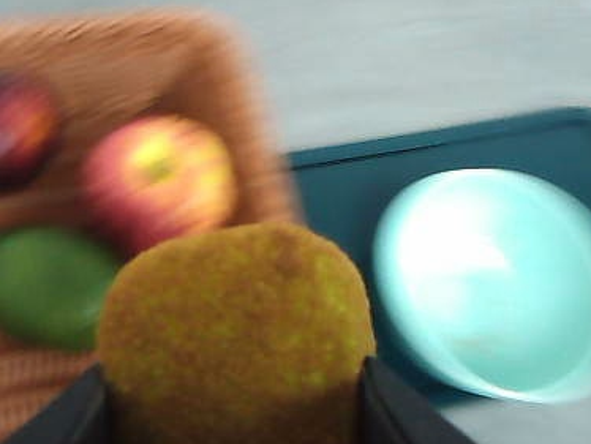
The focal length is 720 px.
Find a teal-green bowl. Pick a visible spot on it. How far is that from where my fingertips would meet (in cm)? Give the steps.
Where the fingertips would meet: at (243, 381), depth ≈ 12.3 cm
Teal-green bowl: at (508, 288), depth ≈ 41.8 cm
Ahead = object depth − fingertip depth = 41.8 − 12.3 = 29.5 cm
Right of the fingertips ≈ 15.6 cm
Down from the fingertips ≈ 1.6 cm
Total distance = √(ahead² + right² + down²) = √(29.5² + 15.6² + 1.6²) = 33.4 cm
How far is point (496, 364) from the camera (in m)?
0.40
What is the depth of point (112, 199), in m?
0.34
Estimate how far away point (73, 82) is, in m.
0.40
